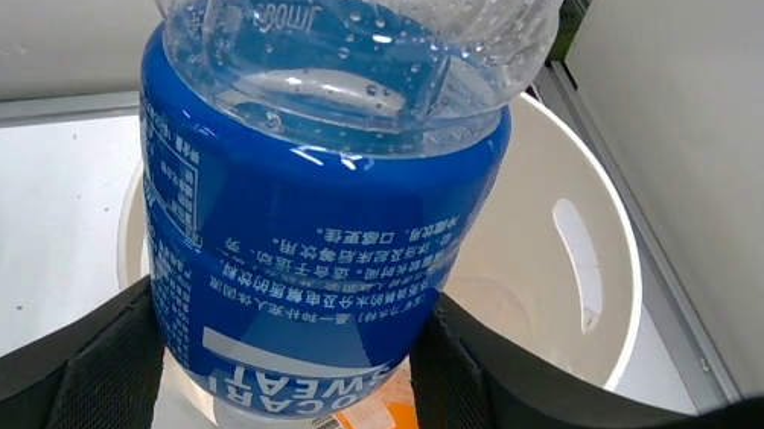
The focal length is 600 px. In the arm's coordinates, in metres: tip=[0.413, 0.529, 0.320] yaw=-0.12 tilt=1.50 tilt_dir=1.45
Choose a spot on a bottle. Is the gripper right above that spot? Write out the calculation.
Bottle: pixel (359, 0)
Going straight down, the gripper lands at: (288, 288)
Gap right in the image ≈ 0.011 m
Gap up in the image ≈ 0.023 m
Image right, in the arm's axes = (cos(yaw), sin(yaw)) = (cos(-0.12), sin(-0.12)) = (0.993, -0.120)
Image up, in the arm's axes = (-sin(yaw), cos(yaw)) = (0.120, 0.993)
Move = gap right * image right + gap up * image up = 0.011 * (0.993, -0.120) + 0.023 * (0.120, 0.993) = (0.014, 0.022) m
Goal = tip + move = (0.413, 0.529) + (0.014, 0.022) = (0.427, 0.551) m
Length of the move = sqrt(0.014^2 + 0.022^2) = 0.026 m
Lined up (within 0.02 m)? 0.026 >= 0.02, so no
